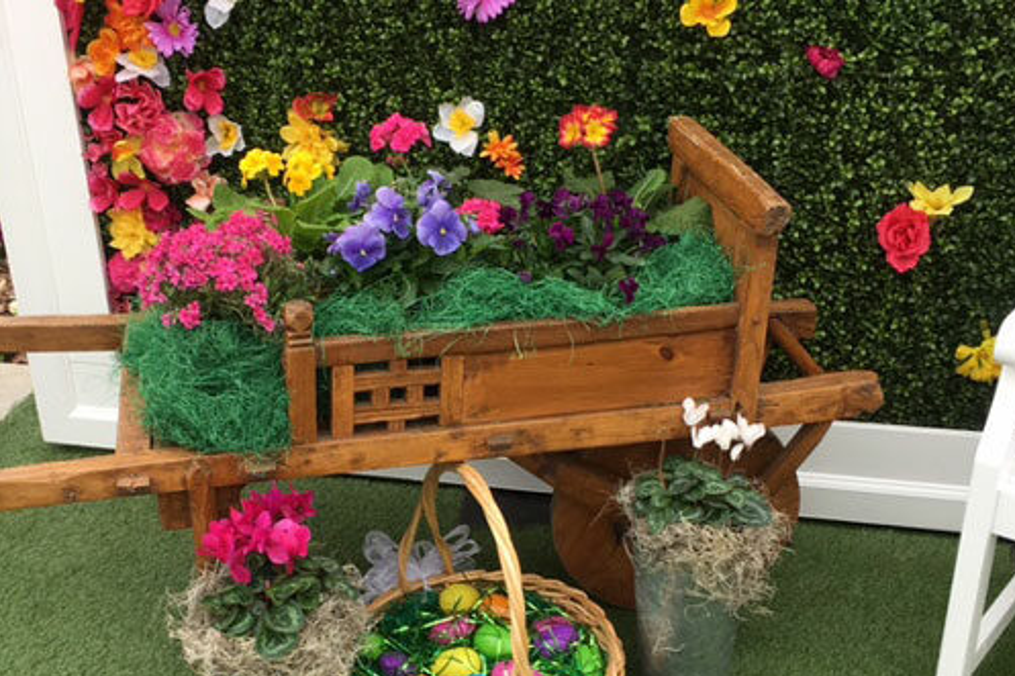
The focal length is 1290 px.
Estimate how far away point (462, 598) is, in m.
2.677
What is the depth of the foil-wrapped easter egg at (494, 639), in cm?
257.0
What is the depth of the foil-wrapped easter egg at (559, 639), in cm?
260.7
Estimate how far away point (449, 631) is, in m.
2.617
